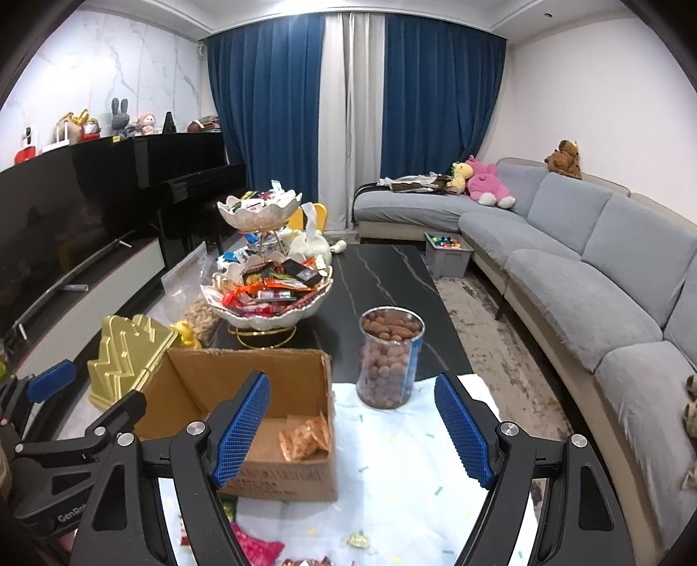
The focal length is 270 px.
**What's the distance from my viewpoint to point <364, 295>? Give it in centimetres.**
72.8 centimetres.

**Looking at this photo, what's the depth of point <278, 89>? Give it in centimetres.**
187.1 centimetres.

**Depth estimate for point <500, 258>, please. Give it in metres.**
1.180 metres.

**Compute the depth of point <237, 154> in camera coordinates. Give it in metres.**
2.260 metres.

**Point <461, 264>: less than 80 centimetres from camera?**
No.

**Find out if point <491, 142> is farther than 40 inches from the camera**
Yes.

